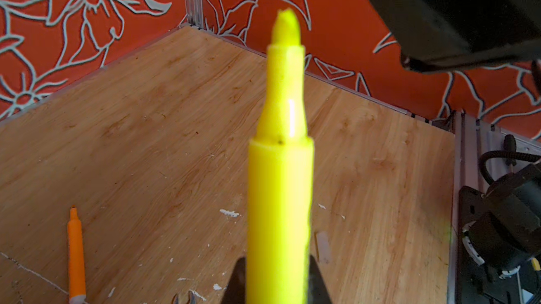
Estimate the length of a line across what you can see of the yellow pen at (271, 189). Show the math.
True size ≈ 1.4 cm
Edges: (248, 189), (312, 191)
Apparent size = √((312 - 248)² + (191 - 189)²) = 64 px
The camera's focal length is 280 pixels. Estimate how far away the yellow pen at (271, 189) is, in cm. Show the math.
Distance = focal length × true size / apparent size = 280 × 1.4 / 64 = 6.1 cm
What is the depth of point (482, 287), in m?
0.353
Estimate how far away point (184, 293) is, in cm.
32.6
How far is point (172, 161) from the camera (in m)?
0.456
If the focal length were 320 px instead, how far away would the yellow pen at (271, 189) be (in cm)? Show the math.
Distance = focal length × true size / apparent size = 320 × 1.4 / 64 = 7.0 cm
